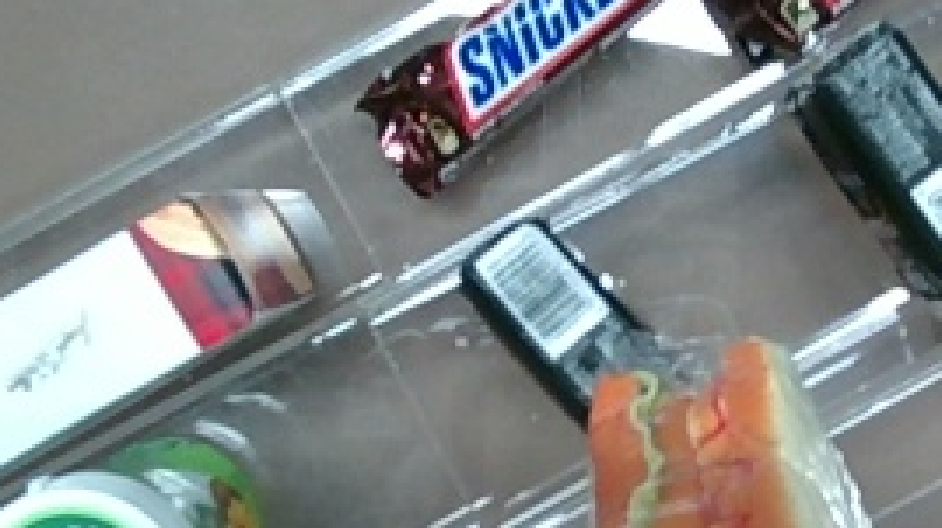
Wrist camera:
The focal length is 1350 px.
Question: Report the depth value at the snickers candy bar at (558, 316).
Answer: 0.345 metres

